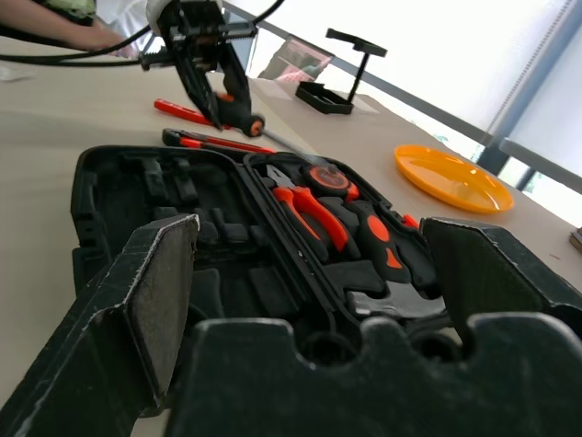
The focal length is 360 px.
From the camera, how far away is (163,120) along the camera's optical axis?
0.47 metres

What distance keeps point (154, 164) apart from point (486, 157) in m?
0.86

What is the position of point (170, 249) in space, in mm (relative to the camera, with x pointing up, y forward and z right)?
(-7, 79, -26)

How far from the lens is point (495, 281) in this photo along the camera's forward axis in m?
0.07

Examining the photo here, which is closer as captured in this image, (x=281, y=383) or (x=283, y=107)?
(x=281, y=383)

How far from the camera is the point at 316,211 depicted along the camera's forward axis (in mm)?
341

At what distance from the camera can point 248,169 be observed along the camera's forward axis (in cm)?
35.7

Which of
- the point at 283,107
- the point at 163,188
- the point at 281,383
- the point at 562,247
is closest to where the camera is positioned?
the point at 281,383

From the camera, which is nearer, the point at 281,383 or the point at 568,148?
the point at 281,383

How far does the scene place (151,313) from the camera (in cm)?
6.5

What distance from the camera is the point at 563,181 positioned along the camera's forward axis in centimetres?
78.2

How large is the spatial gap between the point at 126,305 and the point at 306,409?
0.111 ft

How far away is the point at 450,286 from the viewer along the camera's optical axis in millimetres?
90

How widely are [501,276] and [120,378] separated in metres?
0.07

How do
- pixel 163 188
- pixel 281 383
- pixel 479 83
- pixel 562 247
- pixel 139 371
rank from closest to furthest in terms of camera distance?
pixel 281 383, pixel 139 371, pixel 163 188, pixel 562 247, pixel 479 83

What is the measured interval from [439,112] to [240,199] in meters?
0.80

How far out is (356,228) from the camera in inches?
13.33

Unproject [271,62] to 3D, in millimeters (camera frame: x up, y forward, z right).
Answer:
(535, 1234, -65)

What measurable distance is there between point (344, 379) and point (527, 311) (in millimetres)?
39

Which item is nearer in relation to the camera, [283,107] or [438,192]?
[438,192]

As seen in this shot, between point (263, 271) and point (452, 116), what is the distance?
0.84m

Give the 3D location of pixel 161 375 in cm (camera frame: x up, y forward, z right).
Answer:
(-3.0, 6.9, -2.4)

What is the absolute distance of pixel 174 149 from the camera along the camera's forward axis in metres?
0.35
